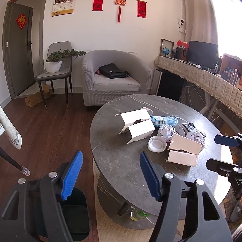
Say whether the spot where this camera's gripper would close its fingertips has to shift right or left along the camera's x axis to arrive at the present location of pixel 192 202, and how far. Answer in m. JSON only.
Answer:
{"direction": "right", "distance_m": 0.064}

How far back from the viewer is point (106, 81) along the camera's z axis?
108.4 centimetres

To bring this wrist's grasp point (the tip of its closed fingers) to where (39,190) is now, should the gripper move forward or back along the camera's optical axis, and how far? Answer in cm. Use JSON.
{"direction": "back", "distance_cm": 7.6}

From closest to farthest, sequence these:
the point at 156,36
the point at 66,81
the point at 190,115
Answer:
the point at 190,115
the point at 66,81
the point at 156,36

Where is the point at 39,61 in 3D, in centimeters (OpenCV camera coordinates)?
(-186.1, -141.4, 188.9)

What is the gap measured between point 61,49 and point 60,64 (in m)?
0.28

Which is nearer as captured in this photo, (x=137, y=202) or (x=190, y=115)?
(x=137, y=202)

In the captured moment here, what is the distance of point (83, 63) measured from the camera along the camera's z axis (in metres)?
0.95

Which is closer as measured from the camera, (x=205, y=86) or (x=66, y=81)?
(x=205, y=86)

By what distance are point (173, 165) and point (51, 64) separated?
1.42 metres

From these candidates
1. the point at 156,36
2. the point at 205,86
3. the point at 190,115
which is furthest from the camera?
the point at 156,36

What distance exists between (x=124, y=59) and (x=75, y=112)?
0.91 metres

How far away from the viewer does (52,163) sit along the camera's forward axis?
0.68 m

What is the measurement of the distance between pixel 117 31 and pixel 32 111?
1.60 metres

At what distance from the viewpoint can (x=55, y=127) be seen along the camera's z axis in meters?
0.99

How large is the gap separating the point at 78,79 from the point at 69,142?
3.469 feet

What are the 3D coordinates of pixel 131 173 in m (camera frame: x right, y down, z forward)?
(0.021, 0.094, 0.192)

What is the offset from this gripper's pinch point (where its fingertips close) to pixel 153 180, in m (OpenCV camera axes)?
(0.038, 0.006, -0.054)

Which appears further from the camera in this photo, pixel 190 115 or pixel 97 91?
pixel 97 91

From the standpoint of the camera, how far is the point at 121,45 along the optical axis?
1.37 m

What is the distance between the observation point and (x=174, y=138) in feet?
0.69

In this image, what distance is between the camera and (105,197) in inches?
18.14

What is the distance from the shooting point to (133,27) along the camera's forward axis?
1.22 metres

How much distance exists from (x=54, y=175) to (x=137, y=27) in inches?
72.31

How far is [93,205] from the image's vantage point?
0.51 metres

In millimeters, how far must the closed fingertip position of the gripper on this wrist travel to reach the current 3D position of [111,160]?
89

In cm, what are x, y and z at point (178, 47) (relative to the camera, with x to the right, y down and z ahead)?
(97.3, -121.0, 142.7)
